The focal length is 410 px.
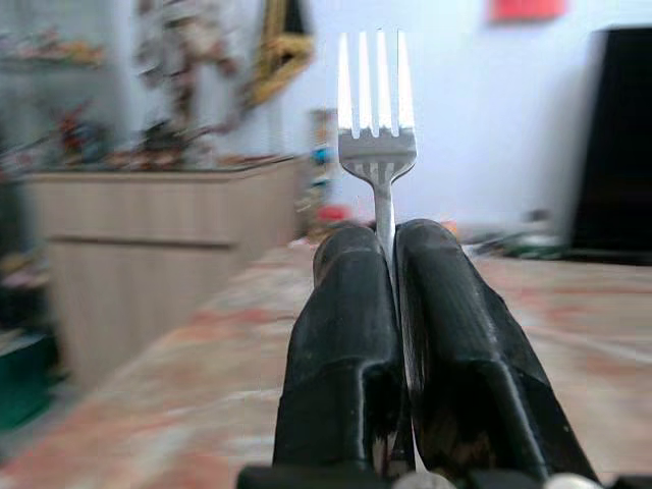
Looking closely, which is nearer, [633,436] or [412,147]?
[412,147]

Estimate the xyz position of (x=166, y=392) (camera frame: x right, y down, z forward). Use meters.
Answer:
(-0.160, 0.155, 0.409)

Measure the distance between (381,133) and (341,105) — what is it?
16mm

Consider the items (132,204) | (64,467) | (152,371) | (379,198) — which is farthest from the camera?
(132,204)

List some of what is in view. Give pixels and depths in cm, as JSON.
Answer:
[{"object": "fork", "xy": [378, 153], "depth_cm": 11.4}]

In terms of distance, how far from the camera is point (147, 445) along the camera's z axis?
338 mm

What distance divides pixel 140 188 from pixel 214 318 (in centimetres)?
51.3

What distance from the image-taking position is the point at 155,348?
1.616ft

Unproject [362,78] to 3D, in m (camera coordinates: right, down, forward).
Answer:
(0.012, -0.050, 0.127)

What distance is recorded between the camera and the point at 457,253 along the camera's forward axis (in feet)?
0.261

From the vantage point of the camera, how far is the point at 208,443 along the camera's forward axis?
1.116ft

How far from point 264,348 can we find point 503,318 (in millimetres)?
452

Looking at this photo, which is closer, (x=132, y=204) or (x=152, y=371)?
(x=152, y=371)

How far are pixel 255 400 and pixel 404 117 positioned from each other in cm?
34.9

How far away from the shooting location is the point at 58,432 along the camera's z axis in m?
0.353

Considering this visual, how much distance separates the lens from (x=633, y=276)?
84.1 cm

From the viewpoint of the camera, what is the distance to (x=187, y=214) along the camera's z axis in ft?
3.077

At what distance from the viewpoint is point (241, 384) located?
1.381 ft
